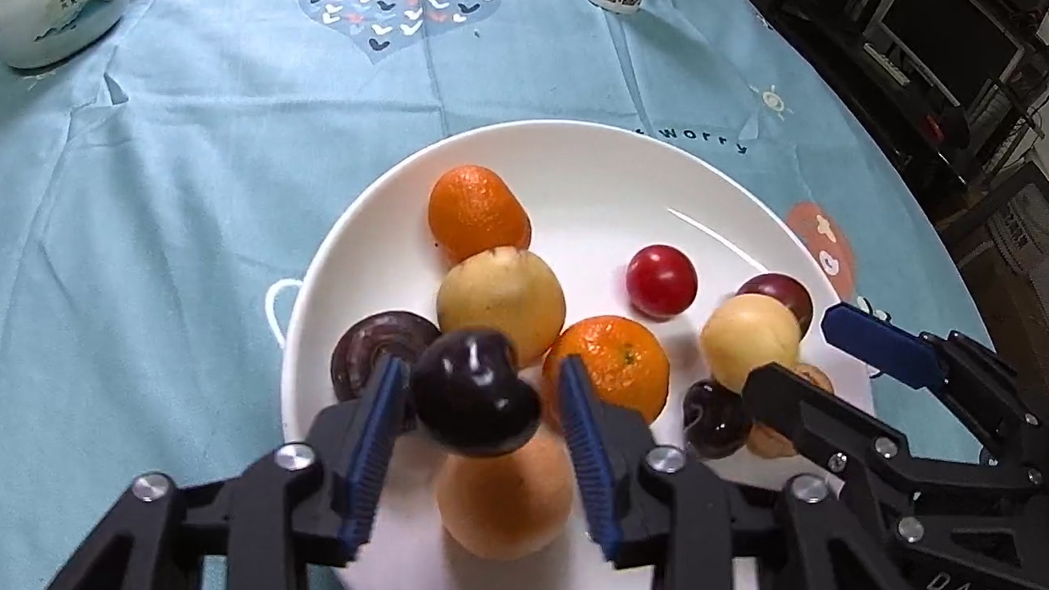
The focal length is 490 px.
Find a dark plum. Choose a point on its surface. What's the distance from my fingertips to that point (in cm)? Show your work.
Where the fingertips would meet: at (476, 368), depth ≈ 13.1 cm
Dark plum: at (471, 397), depth ≈ 10.9 cm
Ahead = object depth - fingertip depth = 10.9 - 13.1 = -2.2 cm
Right of the fingertips ≈ -0.1 cm
Down from the fingertips ≈ 0.1 cm
Distance = sqrt(ahead^2 + right^2 + down^2) = sqrt((-2.2)^2 + (-0.1)^2 + 0.1^2) = 2.2 cm
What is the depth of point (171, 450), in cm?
14.6
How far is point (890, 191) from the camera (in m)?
0.31
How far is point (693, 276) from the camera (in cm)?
20.1
